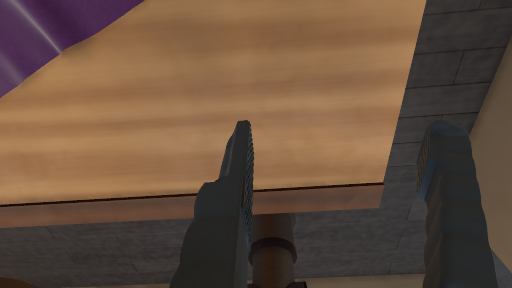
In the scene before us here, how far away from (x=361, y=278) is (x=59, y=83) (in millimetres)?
2112

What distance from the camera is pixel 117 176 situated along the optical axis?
1.042 feet

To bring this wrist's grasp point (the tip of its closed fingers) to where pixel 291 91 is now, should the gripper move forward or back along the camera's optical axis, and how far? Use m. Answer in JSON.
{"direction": "forward", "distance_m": 0.052}

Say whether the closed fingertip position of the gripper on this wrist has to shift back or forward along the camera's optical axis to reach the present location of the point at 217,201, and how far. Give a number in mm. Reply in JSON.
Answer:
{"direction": "back", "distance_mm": 84}

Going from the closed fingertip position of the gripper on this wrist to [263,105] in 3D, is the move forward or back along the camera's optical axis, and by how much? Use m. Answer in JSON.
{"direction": "forward", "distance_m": 0.060}

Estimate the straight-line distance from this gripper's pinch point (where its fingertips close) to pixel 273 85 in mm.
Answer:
75

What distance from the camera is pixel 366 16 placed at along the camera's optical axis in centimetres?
21.8

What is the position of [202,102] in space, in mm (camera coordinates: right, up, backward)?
(-55, 42, -263)

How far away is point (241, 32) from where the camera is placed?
0.742 ft

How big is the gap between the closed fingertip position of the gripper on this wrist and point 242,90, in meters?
0.07

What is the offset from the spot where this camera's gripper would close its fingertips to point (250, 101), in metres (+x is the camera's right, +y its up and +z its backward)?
(-0.003, 0.040, -0.058)

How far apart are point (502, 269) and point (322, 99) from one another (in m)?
2.44

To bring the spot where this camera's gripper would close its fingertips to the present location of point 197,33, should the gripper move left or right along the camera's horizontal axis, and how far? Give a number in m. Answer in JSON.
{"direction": "left", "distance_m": 0.049}

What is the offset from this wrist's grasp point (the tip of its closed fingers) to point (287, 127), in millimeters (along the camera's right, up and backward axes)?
(37, 14, -74)

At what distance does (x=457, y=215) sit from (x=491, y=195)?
138.4 cm

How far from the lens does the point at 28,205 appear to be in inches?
13.38

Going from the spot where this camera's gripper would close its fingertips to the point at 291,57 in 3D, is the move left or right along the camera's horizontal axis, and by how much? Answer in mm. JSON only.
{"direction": "right", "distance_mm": 35}

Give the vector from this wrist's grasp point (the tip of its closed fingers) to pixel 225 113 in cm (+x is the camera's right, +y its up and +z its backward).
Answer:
(-2.9, 2.9, -6.6)

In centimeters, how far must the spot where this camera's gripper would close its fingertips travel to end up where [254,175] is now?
11.9

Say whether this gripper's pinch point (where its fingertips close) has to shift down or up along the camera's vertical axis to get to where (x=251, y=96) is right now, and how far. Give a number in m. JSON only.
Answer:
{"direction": "up", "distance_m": 0.044}
